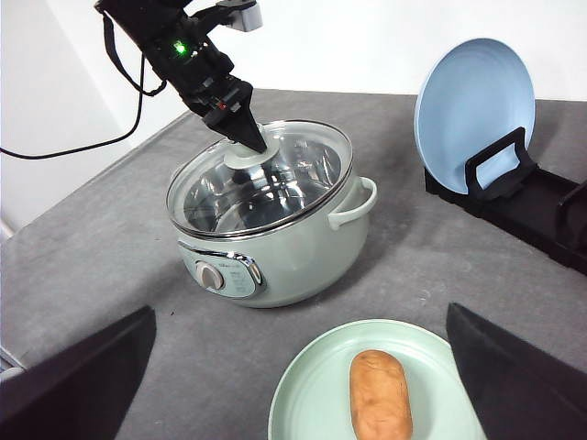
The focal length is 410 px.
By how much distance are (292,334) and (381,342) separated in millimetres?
108

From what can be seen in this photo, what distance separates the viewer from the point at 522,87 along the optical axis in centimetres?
57.0

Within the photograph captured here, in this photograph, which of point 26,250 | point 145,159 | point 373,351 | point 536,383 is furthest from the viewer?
point 145,159

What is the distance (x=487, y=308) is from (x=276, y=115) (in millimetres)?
652

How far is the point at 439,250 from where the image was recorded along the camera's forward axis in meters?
0.532

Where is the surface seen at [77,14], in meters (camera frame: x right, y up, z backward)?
(-0.714, 0.653, -1.325)

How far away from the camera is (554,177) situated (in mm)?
554

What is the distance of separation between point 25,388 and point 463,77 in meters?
0.584

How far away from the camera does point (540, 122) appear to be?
0.681 m

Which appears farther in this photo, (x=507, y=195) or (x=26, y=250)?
(x=26, y=250)

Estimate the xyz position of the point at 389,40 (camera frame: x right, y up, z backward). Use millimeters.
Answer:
(174, 353, -827)

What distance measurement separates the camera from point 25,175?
55.69 inches

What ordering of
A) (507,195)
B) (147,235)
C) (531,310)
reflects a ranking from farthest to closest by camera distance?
(147,235), (507,195), (531,310)

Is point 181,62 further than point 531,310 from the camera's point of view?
No

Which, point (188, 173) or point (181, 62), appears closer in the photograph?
point (181, 62)

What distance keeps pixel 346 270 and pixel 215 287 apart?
0.526 ft

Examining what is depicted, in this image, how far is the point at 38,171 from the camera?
4.741 ft

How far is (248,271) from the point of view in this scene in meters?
0.450

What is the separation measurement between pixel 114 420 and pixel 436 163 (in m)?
0.518

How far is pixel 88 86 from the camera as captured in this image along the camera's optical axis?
1513 millimetres

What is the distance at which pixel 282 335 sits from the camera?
19.41 inches

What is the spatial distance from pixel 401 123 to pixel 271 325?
1.571 feet

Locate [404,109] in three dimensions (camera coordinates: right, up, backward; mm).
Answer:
(205, 217, -823)
